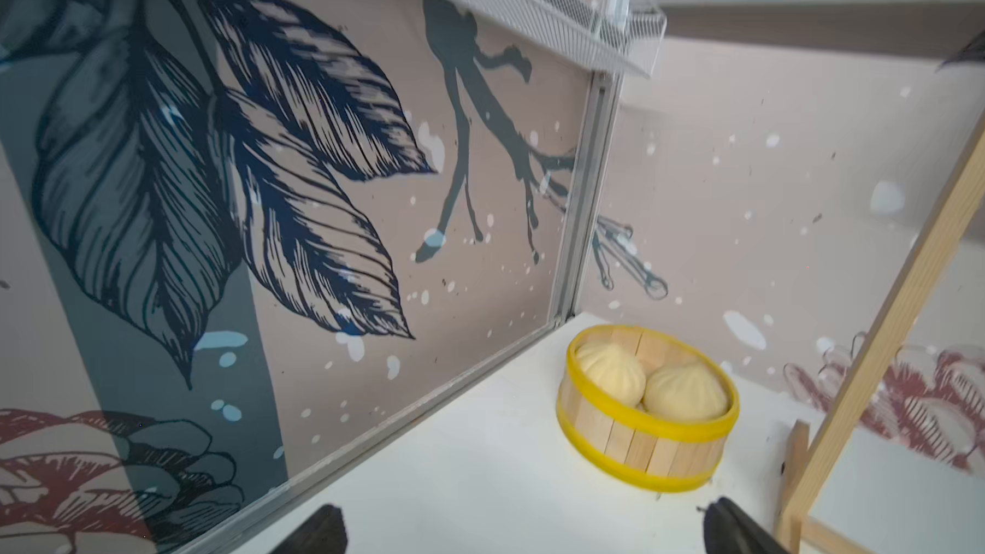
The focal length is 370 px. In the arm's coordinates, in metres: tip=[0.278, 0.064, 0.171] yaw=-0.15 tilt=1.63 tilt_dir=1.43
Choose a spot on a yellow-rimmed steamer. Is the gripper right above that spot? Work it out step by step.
Yellow-rimmed steamer: at (664, 455)
Where the gripper would land: below the image
Error right in the image ~ 0.142 m
Error up in the image ~ 0.165 m
Image right, in the arm's axes = (cos(yaw), sin(yaw)) = (cos(-0.15), sin(-0.15)) = (0.989, -0.149)
Image up, in the arm's axes = (-sin(yaw), cos(yaw)) = (0.149, 0.989)
Move = error right * image right + error up * image up = 0.142 * (0.989, -0.149) + 0.165 * (0.149, 0.989) = (0.165, 0.142) m
Goal = tip + move = (0.278, 0.064) + (0.165, 0.142) = (0.443, 0.206) m
Distance to move = sqrt(0.165**2 + 0.142**2) = 0.218 m
Lined up (within 0.02 m)? 0.218 >= 0.02, so no
